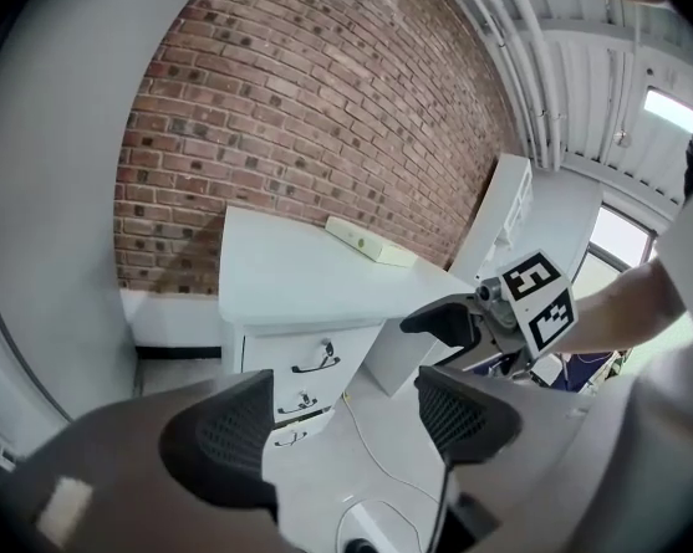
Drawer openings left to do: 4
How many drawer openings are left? There are 4 drawer openings left to do.
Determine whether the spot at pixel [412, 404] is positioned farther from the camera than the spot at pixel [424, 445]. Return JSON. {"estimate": true}
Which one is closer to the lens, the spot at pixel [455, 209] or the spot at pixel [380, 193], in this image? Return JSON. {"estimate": "spot at pixel [380, 193]"}
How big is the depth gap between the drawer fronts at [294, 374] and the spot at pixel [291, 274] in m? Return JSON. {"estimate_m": 0.057}
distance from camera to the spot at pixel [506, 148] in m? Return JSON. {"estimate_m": 1.399}
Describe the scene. A gripper's dark fingers point toward a white desk with drawers, with a pale box lying on top near the wall. A second gripper with a person's arm behind it is on the right. The room has pipes along a white ceiling, and a cable runs across the pale floor.
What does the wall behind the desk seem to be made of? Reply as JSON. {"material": "brick"}
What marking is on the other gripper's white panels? The panels carry black and white square patterns that look like fiducial markers.
